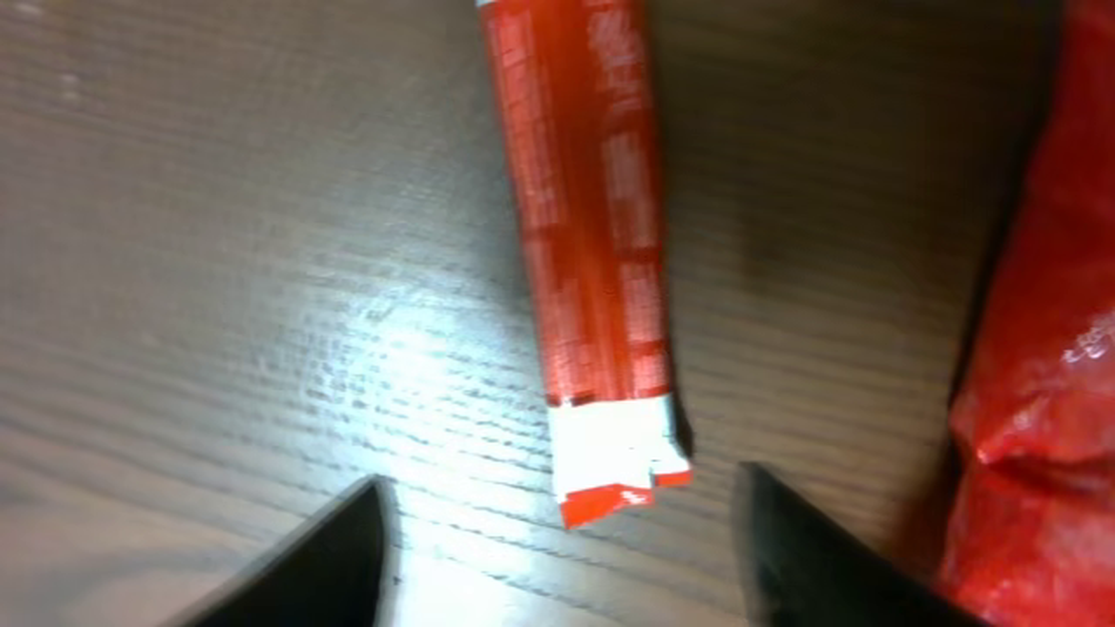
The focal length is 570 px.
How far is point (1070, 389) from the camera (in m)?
0.106
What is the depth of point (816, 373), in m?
0.134
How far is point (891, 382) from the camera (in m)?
0.134
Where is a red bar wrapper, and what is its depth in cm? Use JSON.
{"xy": [567, 46], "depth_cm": 10.7}
